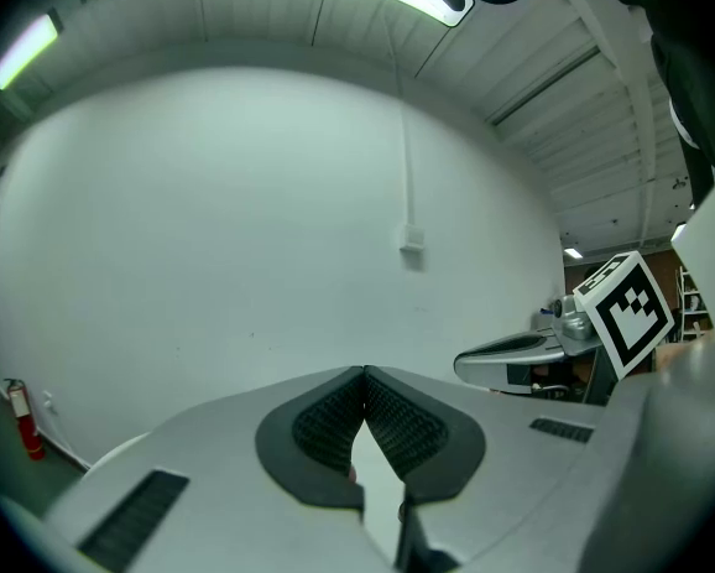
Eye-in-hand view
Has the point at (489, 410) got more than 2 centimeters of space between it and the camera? Yes.
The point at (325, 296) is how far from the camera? 61.0 centimeters from the camera.
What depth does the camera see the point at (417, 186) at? Approximately 75.0 centimeters.
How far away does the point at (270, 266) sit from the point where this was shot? 56.1 centimeters.
